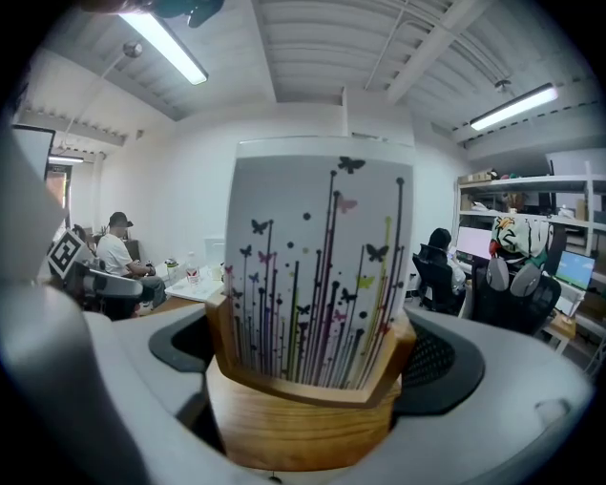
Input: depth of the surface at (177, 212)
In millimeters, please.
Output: Around 1708 millimeters.
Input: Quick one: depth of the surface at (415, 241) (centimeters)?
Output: About 174.0 centimeters.
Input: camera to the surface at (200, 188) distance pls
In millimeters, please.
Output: The camera is 1664 millimeters from the surface at (200, 188).
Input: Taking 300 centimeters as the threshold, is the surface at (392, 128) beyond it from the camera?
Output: no
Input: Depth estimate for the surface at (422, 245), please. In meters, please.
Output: The camera is 1.261 meters from the surface at (422, 245).
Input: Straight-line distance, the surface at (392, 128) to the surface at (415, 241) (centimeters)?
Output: About 157.0 centimeters, straight-line.
